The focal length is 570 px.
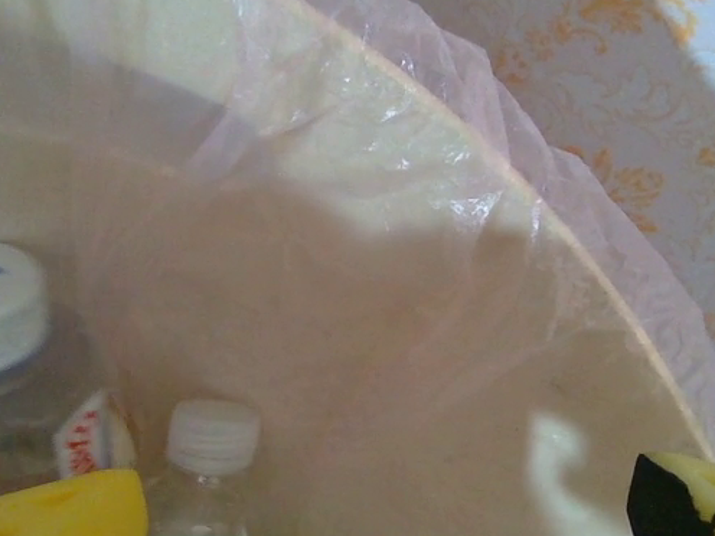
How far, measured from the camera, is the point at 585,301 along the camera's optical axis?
0.327 feet

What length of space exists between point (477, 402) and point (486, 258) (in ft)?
0.131

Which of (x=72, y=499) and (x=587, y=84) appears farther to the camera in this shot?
(x=587, y=84)

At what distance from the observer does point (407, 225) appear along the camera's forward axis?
109 mm

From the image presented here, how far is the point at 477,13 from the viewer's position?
9.48 inches

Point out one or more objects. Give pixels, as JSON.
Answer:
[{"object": "small green-labelled bottle", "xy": [205, 533]}]

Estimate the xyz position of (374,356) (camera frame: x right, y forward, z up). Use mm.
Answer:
(4, 143, -22)

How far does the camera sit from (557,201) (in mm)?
97

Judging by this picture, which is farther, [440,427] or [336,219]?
[440,427]

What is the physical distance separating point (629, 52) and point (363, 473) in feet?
0.586

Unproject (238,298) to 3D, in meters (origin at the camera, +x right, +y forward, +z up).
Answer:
(-0.030, 0.143, -0.008)

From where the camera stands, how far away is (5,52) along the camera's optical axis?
92 millimetres

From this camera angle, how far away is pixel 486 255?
0.346ft

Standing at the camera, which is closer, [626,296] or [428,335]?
[626,296]

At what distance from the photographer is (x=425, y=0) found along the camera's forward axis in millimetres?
253

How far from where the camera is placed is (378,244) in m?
0.115

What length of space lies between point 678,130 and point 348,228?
163mm

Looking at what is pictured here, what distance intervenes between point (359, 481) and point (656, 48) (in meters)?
0.184
